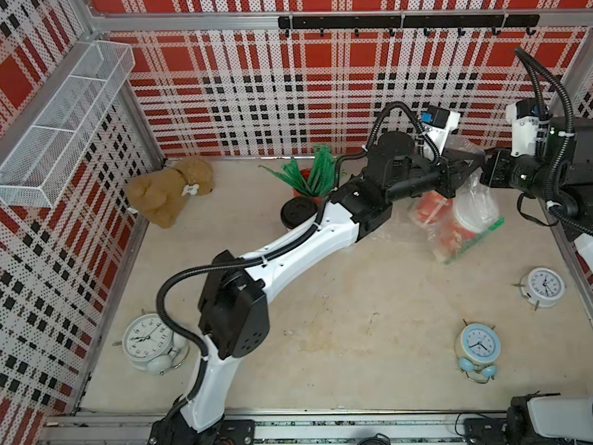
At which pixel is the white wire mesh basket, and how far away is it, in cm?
(45, 159), 71.6 cm
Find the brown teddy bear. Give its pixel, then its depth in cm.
(160, 195), 98.5 cm
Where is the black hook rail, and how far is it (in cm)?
(495, 21), 89.3 cm
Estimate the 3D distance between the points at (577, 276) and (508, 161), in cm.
59.2
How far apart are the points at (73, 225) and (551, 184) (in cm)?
92.6
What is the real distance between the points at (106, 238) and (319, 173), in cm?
56.8
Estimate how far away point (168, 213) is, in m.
1.047
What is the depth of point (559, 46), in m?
0.978
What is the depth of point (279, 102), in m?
1.125
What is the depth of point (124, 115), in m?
1.091
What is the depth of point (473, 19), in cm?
89.4
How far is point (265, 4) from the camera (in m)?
0.901
